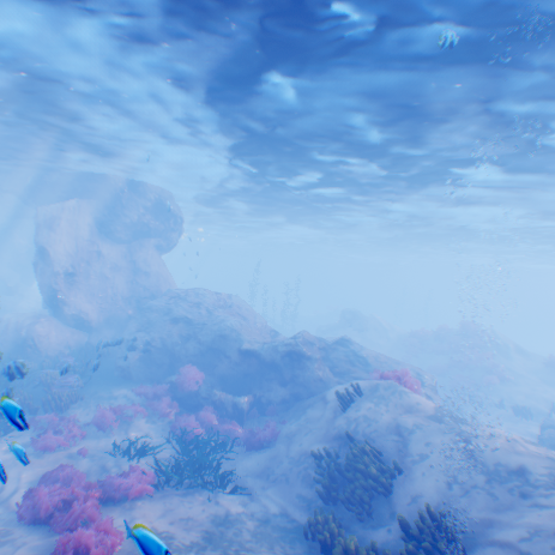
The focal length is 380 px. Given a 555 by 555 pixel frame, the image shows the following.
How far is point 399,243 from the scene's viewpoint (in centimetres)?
5023

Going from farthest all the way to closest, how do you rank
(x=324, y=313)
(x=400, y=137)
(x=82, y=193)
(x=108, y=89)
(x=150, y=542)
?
(x=324, y=313)
(x=82, y=193)
(x=400, y=137)
(x=108, y=89)
(x=150, y=542)

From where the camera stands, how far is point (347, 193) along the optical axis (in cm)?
2631

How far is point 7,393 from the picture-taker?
9.87 m

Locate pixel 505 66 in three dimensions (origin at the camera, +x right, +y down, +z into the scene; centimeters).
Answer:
(600, -559, 1128)

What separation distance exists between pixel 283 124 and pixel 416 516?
13.8m

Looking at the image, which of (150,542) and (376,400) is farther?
(376,400)

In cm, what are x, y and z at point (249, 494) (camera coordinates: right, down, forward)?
(-86, 656, 1114)

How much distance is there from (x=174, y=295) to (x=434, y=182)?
53.8 ft

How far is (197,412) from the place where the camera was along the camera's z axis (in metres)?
15.5

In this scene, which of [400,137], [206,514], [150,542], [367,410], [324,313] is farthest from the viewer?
[324,313]

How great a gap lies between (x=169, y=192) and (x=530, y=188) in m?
22.9

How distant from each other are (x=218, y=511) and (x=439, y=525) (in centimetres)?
540

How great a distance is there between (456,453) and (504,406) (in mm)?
18792

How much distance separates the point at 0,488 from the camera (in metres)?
9.85

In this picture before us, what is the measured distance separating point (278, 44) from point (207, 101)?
4.28m

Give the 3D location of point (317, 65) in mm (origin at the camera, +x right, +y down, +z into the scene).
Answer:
(1058, -6039, 11571)

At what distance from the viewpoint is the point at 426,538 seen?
758 cm

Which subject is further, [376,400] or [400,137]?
[400,137]

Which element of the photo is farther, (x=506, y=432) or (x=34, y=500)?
(x=506, y=432)

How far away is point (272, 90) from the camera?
13127mm

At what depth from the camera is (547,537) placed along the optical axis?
21.2 feet

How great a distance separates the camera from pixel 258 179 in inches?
953
